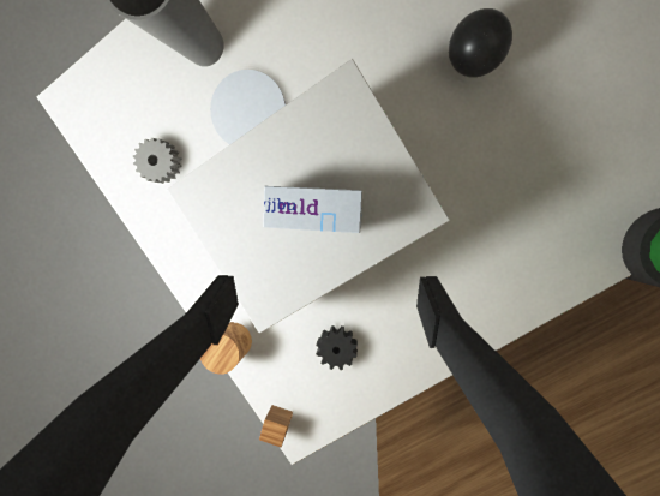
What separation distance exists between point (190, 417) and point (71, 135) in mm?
1260

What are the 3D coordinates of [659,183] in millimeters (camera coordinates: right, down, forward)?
(364, -71, 332)

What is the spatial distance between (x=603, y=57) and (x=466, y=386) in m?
0.421

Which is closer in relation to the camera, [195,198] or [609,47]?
[195,198]

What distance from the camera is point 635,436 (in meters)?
0.429

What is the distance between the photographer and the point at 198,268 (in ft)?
1.340

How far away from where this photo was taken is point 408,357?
1.275ft

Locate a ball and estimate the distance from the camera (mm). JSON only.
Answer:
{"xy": [480, 42], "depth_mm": 287}

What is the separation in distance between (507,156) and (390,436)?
674 mm

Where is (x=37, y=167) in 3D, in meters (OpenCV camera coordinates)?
(-1.160, -0.320, 1.259)

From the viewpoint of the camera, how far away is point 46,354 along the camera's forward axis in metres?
1.356

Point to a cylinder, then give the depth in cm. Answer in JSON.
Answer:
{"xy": [228, 350], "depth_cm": 37.2}

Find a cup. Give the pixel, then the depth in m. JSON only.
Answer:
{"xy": [174, 18], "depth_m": 0.282}

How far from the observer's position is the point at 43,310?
1.332m

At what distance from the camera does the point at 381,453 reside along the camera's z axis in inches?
27.78

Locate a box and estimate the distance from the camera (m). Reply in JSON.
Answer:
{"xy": [312, 209], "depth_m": 0.250}

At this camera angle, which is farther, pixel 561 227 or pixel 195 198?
pixel 561 227

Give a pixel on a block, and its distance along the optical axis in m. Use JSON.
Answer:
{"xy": [276, 425], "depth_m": 0.388}

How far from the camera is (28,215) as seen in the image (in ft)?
4.230

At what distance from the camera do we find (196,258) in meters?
0.407

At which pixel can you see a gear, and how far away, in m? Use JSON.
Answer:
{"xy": [335, 353], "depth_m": 0.383}

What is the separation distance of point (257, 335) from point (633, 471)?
519mm
